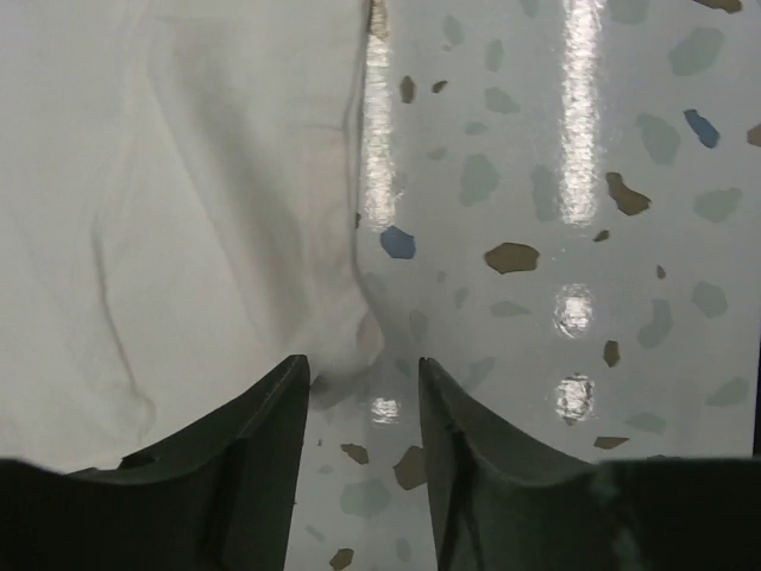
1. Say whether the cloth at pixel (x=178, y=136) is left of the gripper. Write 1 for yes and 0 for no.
1
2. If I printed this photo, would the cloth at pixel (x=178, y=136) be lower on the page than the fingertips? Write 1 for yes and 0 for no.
0.
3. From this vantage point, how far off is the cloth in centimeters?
Somewhere near 20.2 centimeters.
